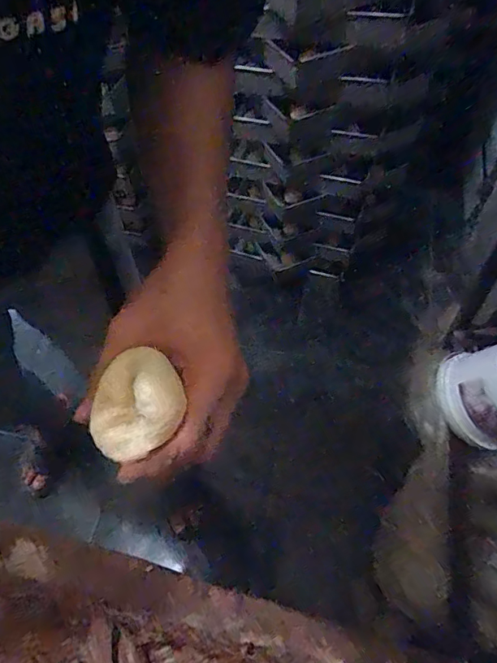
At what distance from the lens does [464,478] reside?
105.6 cm

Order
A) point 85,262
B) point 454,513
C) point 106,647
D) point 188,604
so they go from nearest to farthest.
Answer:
point 106,647 → point 188,604 → point 85,262 → point 454,513

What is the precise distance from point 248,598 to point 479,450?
0.80 metres

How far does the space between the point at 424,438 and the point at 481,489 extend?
0.19m

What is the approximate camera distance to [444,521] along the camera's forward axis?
3.488ft

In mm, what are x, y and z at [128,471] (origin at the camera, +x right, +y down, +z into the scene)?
(-69, 81, 270)

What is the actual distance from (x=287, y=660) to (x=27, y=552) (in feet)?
0.82

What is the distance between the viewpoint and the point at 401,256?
160.8 centimetres

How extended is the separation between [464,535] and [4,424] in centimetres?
95.8

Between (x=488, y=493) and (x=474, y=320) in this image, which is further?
(x=474, y=320)

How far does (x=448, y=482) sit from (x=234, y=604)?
2.758 ft

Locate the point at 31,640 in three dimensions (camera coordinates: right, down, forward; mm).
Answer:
(-160, 228, 346)

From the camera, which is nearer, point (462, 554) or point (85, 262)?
point (85, 262)

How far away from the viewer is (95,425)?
0.915 feet

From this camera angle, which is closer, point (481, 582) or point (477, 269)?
point (481, 582)

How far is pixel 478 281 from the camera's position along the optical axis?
1.27m

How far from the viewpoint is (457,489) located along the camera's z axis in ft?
3.48

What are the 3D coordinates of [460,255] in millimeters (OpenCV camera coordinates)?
(632, -226, 1397)

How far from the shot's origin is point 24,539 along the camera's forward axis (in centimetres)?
44.1

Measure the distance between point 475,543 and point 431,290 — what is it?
74.6 cm

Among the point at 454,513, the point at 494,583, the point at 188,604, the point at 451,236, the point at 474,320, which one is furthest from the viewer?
the point at 451,236

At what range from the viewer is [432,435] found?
3.796ft

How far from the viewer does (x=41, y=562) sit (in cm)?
42.8
